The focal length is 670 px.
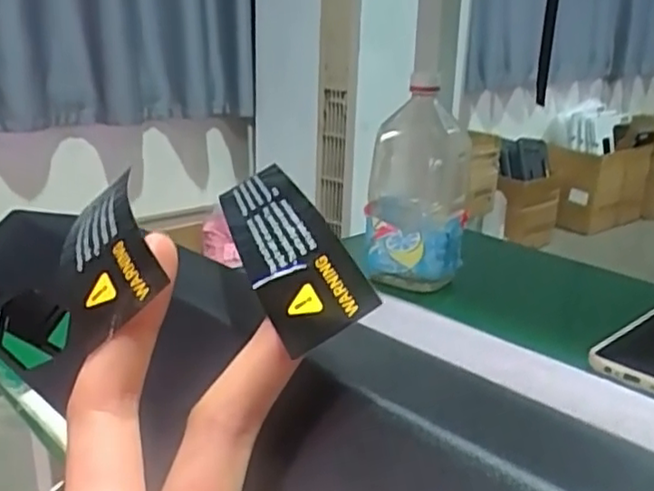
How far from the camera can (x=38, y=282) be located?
0.859ft

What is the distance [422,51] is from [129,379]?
29.80 inches

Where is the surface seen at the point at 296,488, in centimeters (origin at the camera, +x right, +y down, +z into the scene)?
(-0.7, 5.7, 15.6)

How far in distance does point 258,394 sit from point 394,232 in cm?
53.4

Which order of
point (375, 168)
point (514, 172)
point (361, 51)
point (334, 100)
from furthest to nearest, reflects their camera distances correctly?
1. point (514, 172)
2. point (334, 100)
3. point (361, 51)
4. point (375, 168)

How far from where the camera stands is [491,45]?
8.492ft

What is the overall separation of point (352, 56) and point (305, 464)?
64.42 inches

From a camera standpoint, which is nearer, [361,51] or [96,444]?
[96,444]

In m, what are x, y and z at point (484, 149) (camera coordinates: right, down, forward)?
(0.596, -0.366, 2.531)

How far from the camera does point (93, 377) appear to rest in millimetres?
147

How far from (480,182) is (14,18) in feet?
5.646

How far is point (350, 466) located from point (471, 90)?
2.694 meters

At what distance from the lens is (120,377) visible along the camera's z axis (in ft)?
0.490

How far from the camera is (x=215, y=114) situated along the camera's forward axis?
6.919 ft

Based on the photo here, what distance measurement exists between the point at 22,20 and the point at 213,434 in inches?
66.73

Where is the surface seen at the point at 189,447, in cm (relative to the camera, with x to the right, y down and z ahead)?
(-3.2, 4.7, 15.4)

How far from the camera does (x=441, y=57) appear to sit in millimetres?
798

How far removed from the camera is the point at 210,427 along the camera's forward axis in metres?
0.155

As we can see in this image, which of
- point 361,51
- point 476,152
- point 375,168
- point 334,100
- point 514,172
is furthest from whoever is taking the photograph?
point 514,172

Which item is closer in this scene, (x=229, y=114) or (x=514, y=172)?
(x=229, y=114)

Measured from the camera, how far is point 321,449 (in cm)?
16.0

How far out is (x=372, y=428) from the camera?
15.7 cm

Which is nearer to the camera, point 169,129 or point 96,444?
point 96,444
